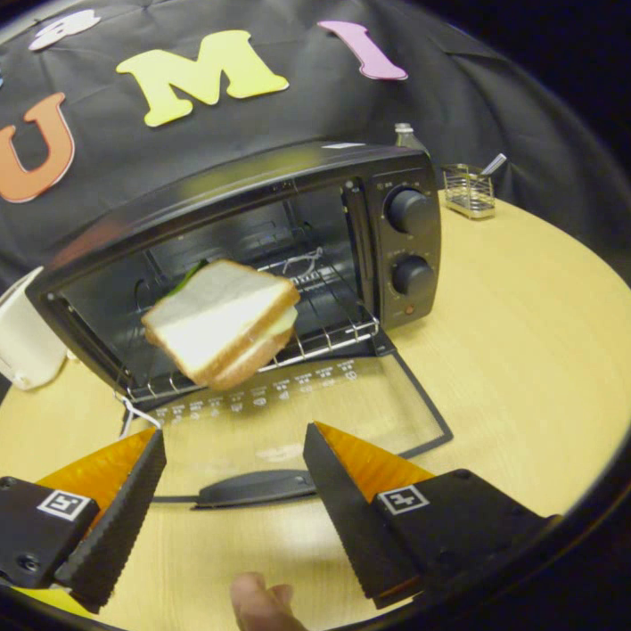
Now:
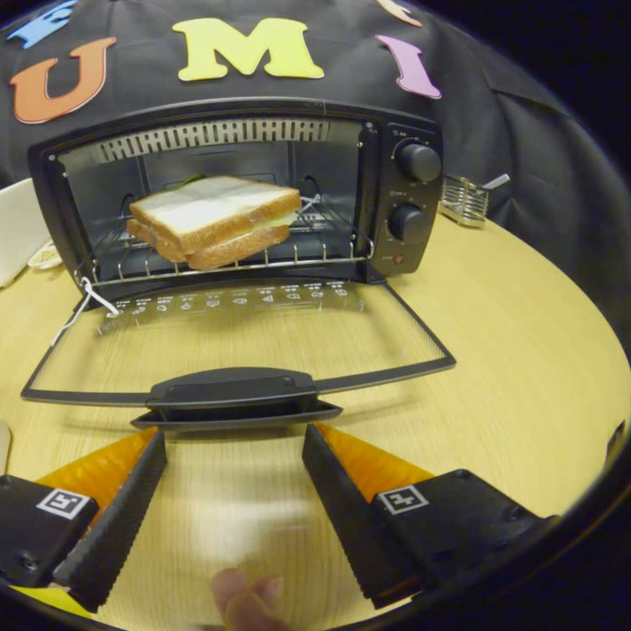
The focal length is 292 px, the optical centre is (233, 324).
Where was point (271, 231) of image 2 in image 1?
[273, 340]
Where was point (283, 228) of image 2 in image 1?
[285, 333]
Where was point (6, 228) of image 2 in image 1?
[36, 329]
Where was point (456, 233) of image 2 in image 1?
[469, 229]
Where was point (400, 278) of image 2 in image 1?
[417, 321]
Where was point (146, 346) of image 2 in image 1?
[193, 438]
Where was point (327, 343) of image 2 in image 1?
[349, 417]
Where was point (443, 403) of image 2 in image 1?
[458, 457]
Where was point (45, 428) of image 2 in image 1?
hidden
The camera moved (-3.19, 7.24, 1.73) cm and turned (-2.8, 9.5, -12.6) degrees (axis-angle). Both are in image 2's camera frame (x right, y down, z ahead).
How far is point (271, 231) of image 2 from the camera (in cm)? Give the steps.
In image 1: (273, 340)
Lens distortion: too large to triangulate
Depth by eye ≈ 17.5 cm
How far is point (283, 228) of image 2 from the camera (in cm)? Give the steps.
In image 1: (285, 333)
Lens distortion: too large to triangulate
Depth by eye ≈ 17.9 cm
